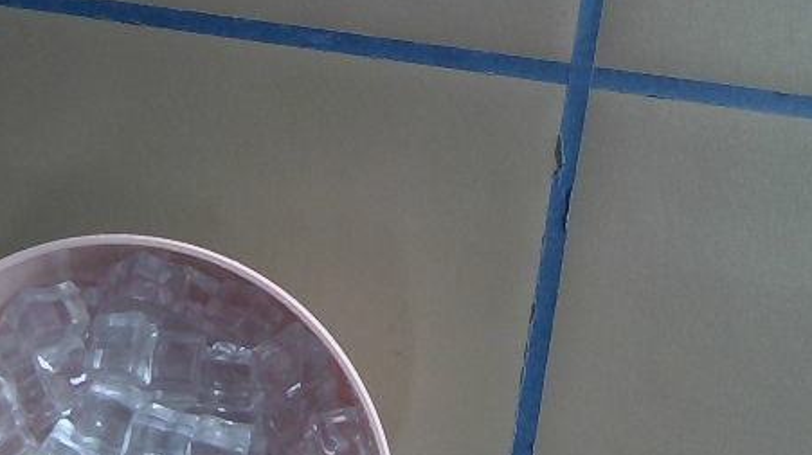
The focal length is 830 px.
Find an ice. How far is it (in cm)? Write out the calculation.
Location: (123, 337)
Endpoints: (117, 374), (128, 308)
Span in the image = √((128 − 117)² + (374 − 308)²) = 67 px
Actual span ≈ 2.6 cm
Distance = focal length × actual span ÷ span in the image = 830 × 2.6 ÷ 67 = 32.2 cm
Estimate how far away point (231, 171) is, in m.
0.395
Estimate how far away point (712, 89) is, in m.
0.379
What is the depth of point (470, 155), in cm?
38.7
